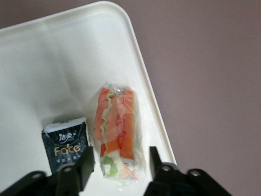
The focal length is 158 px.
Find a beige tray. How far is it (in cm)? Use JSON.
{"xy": [61, 61], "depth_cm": 21.4}
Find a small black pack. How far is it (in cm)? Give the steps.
Location: (67, 143)
Edge pixels: (45, 150), (87, 141)
Size in the image = √((87 − 45)² + (150 − 141)²) = 43 px
Real size ≈ 5.3 cm
Depth = focal length × real size / size in the image = 158 × 5.3 / 43 = 19.5 cm
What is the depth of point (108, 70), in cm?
22.7
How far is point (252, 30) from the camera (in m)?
0.263
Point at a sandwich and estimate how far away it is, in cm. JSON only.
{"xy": [116, 131], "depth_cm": 17.9}
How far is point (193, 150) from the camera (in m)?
0.272
